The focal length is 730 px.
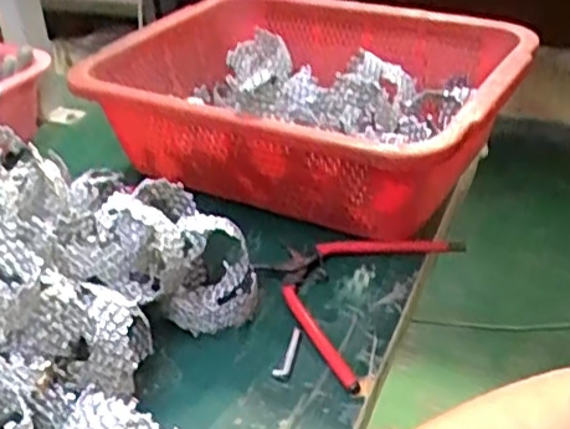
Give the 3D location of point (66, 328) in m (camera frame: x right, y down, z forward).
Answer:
(-0.117, 0.061, 0.394)

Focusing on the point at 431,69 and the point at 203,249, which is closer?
the point at 203,249

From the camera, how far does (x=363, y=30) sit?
0.649 metres

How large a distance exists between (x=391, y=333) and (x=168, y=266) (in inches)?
5.70

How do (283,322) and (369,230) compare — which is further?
(369,230)

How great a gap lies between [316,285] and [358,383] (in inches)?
3.73

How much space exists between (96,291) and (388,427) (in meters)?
0.918

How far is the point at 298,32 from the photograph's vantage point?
2.295 ft

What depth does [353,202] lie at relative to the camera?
51.3cm

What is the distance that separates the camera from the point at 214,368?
44.8 centimetres

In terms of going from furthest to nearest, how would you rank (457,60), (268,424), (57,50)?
1. (57,50)
2. (457,60)
3. (268,424)

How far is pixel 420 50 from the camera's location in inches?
25.09

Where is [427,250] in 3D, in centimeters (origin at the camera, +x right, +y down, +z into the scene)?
(10.3, 2.6, 52.6)

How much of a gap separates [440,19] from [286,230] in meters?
0.241

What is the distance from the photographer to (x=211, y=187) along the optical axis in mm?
590

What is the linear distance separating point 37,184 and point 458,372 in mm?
1059

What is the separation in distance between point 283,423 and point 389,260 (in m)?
0.159

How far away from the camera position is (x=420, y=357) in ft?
4.329

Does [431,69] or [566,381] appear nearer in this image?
[566,381]

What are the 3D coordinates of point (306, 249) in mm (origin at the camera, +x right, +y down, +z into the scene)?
(15, 25, 529)

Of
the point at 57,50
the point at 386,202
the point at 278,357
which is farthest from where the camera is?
the point at 57,50

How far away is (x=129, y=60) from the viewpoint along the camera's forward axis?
0.625m

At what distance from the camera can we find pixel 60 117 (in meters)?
0.746
